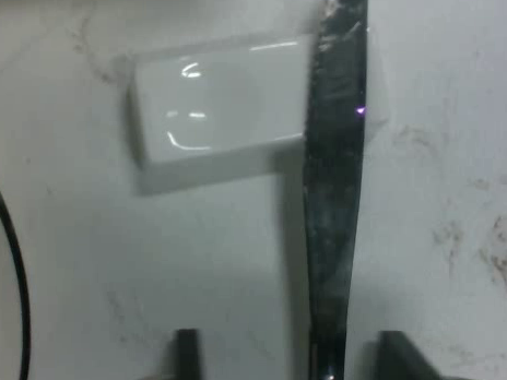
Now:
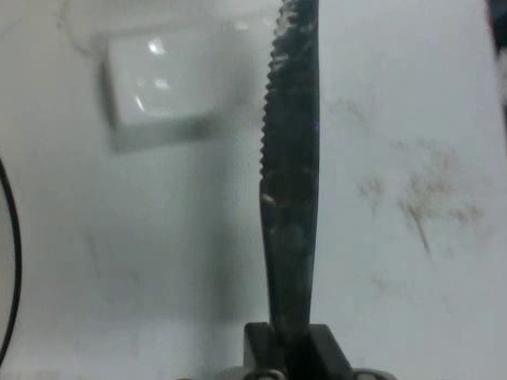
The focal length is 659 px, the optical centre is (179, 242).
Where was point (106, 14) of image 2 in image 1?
[132, 34]
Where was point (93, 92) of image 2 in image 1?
[116, 124]
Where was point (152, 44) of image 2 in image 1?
[186, 67]
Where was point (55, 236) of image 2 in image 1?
[71, 293]
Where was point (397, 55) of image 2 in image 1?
[475, 77]
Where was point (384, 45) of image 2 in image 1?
[459, 65]
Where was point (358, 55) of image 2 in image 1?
[429, 77]
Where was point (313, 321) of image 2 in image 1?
out of view
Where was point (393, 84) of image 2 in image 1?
[472, 111]
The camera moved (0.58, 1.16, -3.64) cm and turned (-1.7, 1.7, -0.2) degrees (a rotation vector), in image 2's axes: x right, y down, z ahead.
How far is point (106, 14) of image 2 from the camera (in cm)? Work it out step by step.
Match in image 1: (132, 34)
Lens distortion: small
With the camera's turn undone = (132, 34) rotated by (1.7, -1.7, 0.2) degrees = (113, 12)
Parallax in x = 113 - 106 = 7 px, too small to triangulate
Depth: about 23.6 cm
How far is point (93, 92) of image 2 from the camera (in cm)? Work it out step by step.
Match in image 1: (116, 124)
Lens distortion: small
With the camera's turn undone = (116, 124) rotated by (1.7, -1.7, 0.2) degrees = (96, 103)
Parallax in y = 103 - 92 = 11 px
Pixels from centre = 103 - 242 = -139 px
Depth = (focal length * move down - pixels from centre * move ahead) / parallax = (659 * 1.16 - (-139) * (-3.64)) / 11 = (764.44 - 505.96) / 11 = 258.48 / 11 = 23.5 cm
